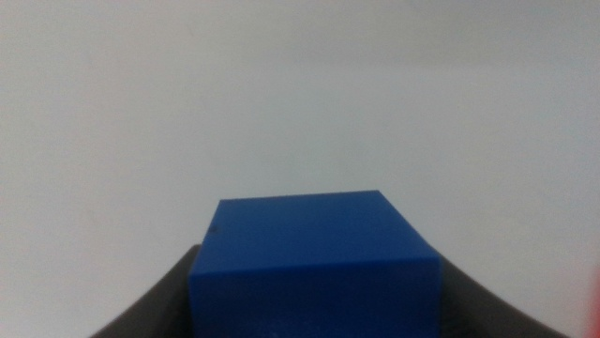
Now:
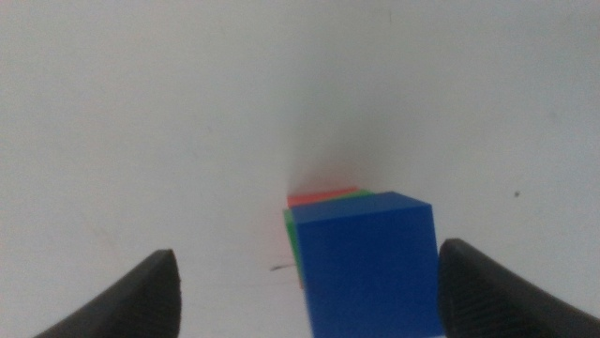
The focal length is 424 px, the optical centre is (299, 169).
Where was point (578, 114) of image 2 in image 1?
out of view
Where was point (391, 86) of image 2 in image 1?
out of view
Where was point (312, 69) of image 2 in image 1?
out of view
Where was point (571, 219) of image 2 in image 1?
out of view
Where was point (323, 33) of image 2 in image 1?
out of view
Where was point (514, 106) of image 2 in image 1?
out of view
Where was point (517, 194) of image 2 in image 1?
out of view
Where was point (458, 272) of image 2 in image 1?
on the gripper
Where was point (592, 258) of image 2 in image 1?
out of view
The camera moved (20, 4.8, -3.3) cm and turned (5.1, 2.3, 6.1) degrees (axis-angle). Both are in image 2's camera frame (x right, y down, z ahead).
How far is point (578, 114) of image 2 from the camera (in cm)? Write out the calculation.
In image 1: out of view, so can't triangulate
Depth ≈ 30.9 cm
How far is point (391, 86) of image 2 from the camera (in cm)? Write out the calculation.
In image 1: out of view, so can't triangulate
Depth ≈ 29.1 cm
